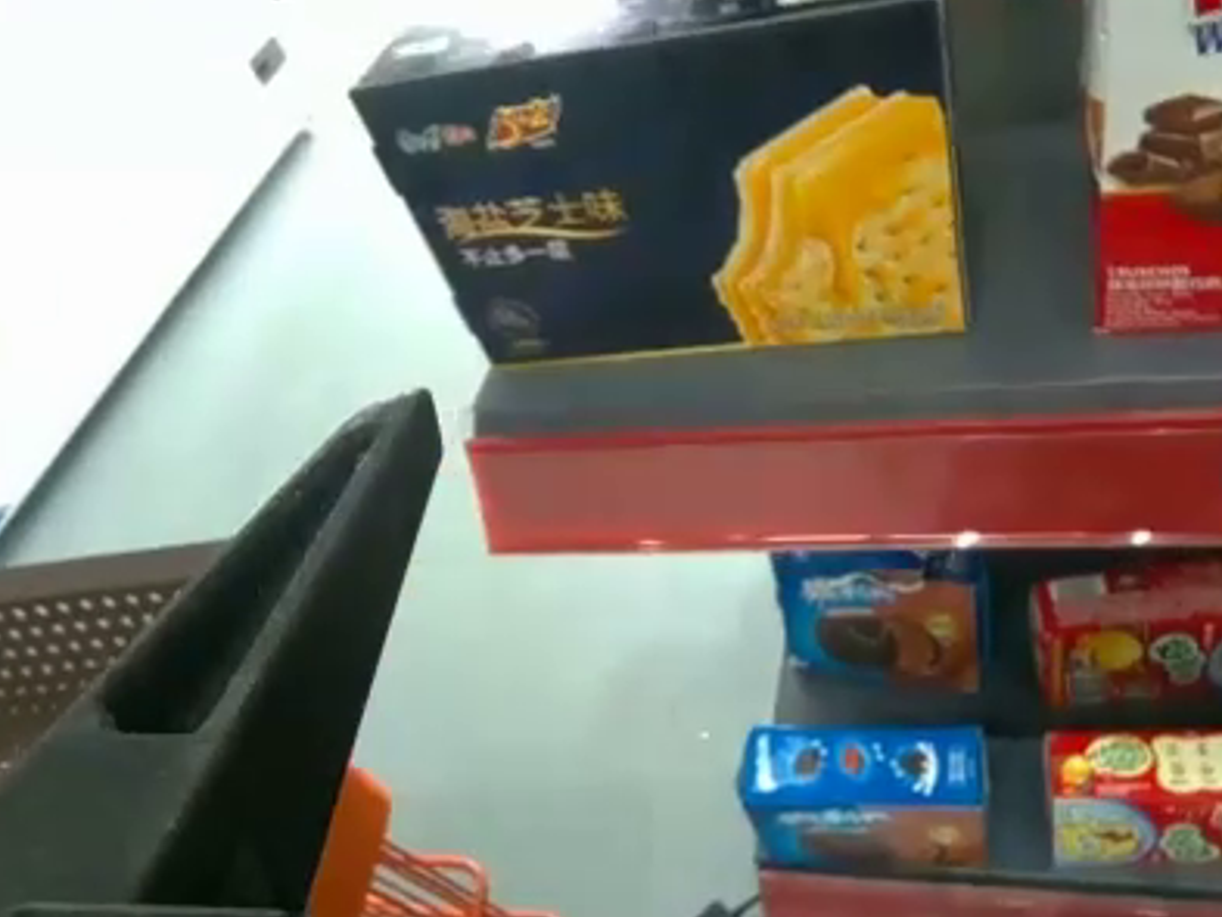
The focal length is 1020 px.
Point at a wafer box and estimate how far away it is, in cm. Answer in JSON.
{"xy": [673, 169], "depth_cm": 27.7}
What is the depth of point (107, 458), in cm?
185.5
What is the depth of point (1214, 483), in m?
0.282
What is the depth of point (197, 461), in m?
1.792
